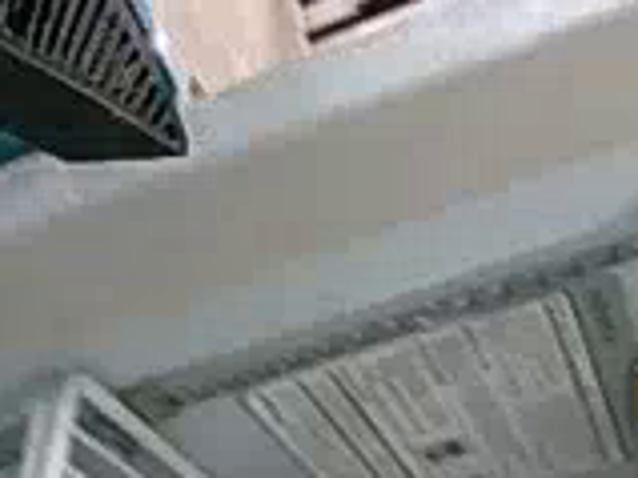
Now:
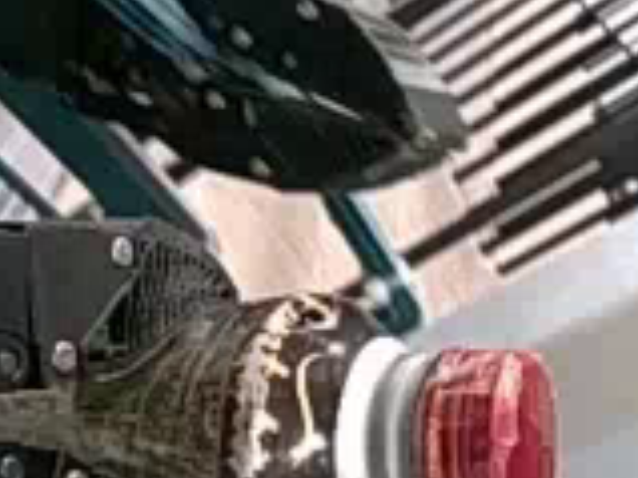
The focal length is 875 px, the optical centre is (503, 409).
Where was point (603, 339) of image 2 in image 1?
[358, 135]
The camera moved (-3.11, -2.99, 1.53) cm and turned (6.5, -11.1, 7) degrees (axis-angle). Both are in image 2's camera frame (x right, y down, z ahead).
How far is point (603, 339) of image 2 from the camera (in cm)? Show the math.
Same point in image 1: (358, 135)
Lens distortion: small
With the camera's turn undone = (358, 135) rotated by (-6.5, 11.1, -7) degrees = (505, 253)
Shift in x = 505 − 603 = -98 px
Pixels from centre = 505 − 503 = 2 px
Depth = (focal length × move right − pixels from centre × move ahead) / shift = (875 × (-3.11) − 2 × 1.53) / (-98) = (-2721.25 − 3.06) / (-98) = -2724.31 / (-98) = 27.8 cm
